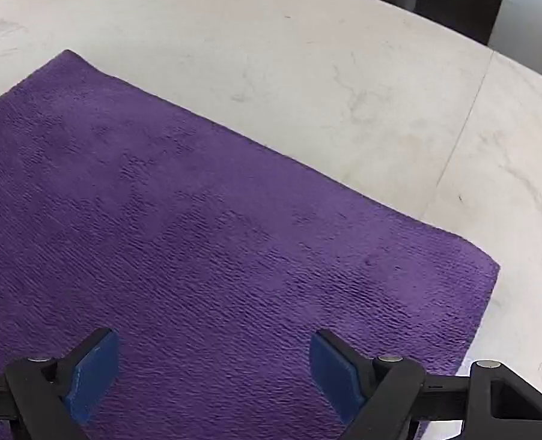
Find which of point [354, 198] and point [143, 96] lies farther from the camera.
point [143, 96]
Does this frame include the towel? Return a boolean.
true
